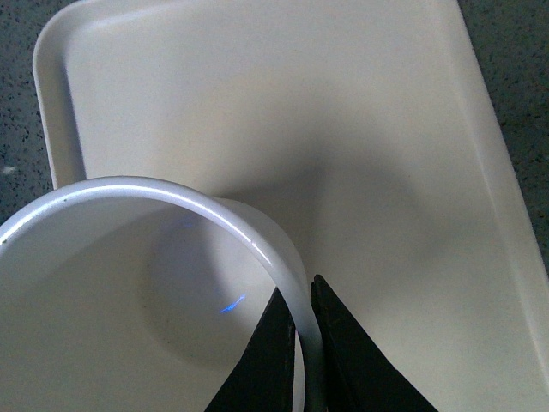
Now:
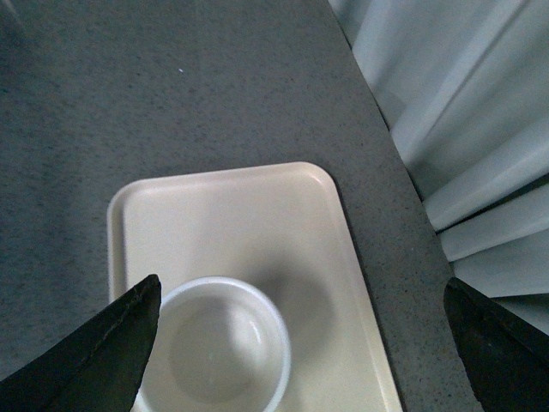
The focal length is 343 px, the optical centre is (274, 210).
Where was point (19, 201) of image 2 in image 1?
out of view
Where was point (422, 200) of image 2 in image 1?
out of view
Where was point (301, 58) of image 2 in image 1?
out of view
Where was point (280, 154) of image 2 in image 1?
out of view
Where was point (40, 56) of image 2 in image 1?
out of view
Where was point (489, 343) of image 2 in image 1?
on the gripper
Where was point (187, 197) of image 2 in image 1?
[167, 27]
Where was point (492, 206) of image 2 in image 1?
out of view
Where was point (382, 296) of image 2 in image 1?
[534, 176]
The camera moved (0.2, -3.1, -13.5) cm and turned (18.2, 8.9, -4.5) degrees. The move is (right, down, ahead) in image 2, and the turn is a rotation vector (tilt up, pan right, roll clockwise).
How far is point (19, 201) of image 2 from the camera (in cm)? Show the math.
In image 1: out of view, so can't triangulate
Depth by eye ~ 30.2 cm
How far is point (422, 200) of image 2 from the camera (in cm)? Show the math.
In image 1: out of view, so can't triangulate
Depth by eye ~ 38.1 cm
